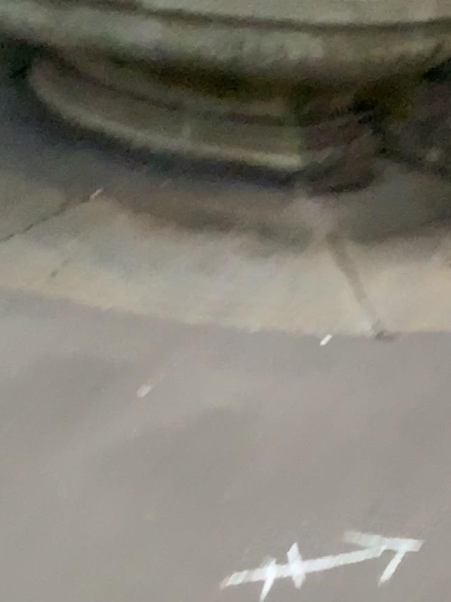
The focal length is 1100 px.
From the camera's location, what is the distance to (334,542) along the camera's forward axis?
2.29 m

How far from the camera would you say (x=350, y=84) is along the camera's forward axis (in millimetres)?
3822

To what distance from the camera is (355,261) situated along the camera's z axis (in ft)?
12.0

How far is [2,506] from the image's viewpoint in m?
2.36

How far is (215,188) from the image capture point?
421 centimetres

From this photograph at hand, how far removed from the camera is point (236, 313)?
129 inches

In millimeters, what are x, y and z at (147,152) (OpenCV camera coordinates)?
(-314, -602, 4524)

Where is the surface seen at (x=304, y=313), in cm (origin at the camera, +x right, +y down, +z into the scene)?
(24, 4, 330)

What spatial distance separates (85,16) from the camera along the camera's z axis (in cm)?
369

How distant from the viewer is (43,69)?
15.5 feet

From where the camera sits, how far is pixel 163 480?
97.5 inches
